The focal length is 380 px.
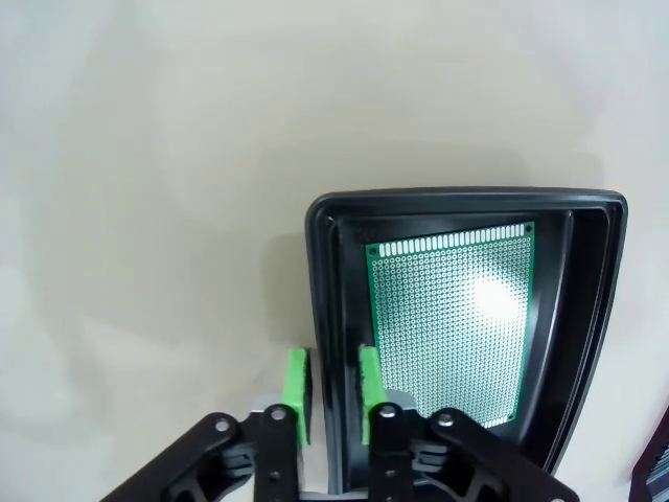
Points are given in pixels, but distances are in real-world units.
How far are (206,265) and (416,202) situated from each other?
88 mm

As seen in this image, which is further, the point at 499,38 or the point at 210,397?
the point at 210,397

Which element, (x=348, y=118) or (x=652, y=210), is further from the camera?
(x=652, y=210)

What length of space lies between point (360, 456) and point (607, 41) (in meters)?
0.249

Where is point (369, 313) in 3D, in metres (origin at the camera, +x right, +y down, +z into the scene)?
(0.015, 0.025, 0.162)

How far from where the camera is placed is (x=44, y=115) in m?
0.123

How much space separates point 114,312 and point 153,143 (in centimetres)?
7.9

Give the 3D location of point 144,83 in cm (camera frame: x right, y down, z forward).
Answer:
(-7.6, -6.8, 12.6)

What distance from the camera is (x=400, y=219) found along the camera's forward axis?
0.497ft

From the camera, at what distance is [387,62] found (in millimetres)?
132

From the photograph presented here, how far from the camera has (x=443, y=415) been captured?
0.103 metres

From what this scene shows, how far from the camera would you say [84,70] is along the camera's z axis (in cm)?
12.0

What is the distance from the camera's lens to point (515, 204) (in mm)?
126

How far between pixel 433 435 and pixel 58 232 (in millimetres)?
172

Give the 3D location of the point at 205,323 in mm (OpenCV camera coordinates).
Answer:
(-57, 30, 158)

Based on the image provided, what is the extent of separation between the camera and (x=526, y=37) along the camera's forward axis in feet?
0.432

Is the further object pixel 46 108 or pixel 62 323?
pixel 62 323

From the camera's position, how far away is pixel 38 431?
17.2 cm

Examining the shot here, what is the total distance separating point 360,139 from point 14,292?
0.189m

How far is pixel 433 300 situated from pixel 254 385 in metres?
0.093

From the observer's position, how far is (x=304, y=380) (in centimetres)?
12.7
